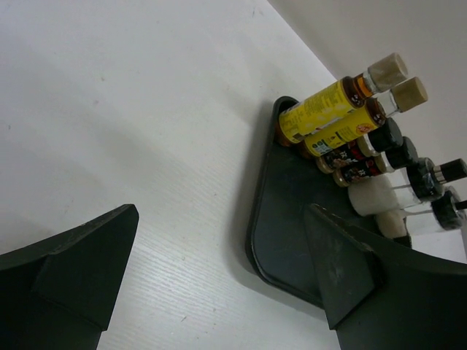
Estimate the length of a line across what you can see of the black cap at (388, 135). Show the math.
Physical size ≈ 4.0 cm
Edges: (372, 146), (399, 128)
Apparent size = √((399 − 372)² + (146 − 128)²) = 32 px
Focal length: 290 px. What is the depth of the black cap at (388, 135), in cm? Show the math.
Distance = focal length × physical size / apparent size = 290 × 4.0 / 32 = 36.2 cm
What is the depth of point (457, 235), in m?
0.726
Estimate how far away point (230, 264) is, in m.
0.261
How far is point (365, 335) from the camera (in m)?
0.084
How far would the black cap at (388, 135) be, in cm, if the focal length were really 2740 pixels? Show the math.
Distance = focal length × physical size / apparent size = 2740 × 4.0 / 32 = 342.5 cm
